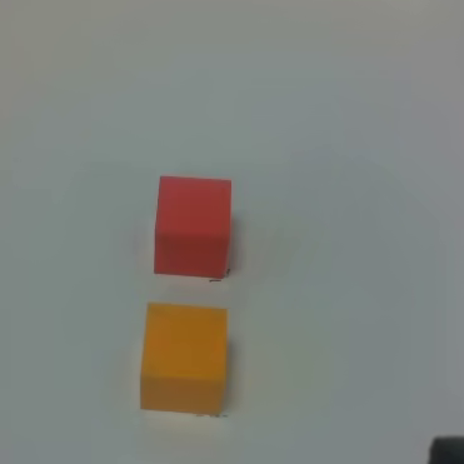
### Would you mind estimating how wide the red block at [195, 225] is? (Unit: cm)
Around 4.0 centimetres.

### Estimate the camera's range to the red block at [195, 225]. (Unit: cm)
Around 41.0 centimetres.

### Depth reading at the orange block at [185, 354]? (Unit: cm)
Around 36.7 centimetres.

